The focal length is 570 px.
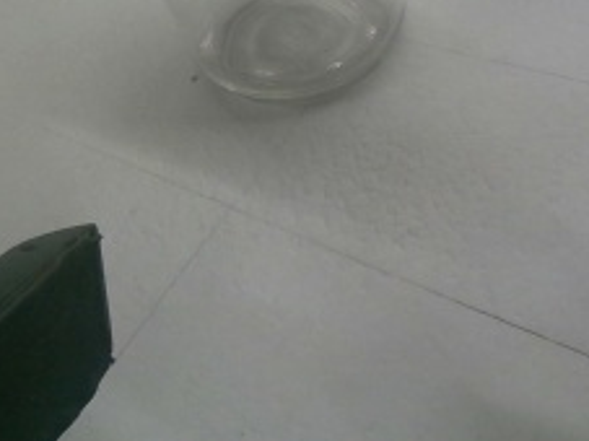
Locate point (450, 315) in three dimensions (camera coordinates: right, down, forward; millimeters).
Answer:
(41, 25, 148)

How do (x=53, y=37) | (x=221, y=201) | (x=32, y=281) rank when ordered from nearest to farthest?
(x=32, y=281)
(x=221, y=201)
(x=53, y=37)

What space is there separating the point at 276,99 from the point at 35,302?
0.146 m

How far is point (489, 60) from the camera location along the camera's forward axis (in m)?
0.196

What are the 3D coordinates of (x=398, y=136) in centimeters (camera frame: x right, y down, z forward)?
(3.5, -2.8, 18.5)

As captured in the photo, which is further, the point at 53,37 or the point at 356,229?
the point at 53,37

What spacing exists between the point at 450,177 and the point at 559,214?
1.32 inches

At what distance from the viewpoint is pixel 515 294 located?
0.147 metres

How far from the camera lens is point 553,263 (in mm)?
149

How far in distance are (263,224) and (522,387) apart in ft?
0.286

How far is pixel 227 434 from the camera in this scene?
0.471 feet

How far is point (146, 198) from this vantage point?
19.3 centimetres

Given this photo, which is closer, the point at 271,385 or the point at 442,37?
the point at 271,385

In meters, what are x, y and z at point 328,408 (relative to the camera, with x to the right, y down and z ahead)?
(0.009, 0.047, 0.141)

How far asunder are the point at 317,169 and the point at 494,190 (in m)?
0.056

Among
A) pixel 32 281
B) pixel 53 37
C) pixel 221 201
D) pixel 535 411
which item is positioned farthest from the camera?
pixel 53 37

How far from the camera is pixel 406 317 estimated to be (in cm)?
15.0

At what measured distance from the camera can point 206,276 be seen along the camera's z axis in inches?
6.73

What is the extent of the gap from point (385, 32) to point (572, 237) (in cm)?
10.6

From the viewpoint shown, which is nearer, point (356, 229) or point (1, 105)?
point (356, 229)

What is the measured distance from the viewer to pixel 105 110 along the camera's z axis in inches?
8.80

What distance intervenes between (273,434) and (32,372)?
0.083 m

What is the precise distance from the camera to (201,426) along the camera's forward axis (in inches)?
5.76
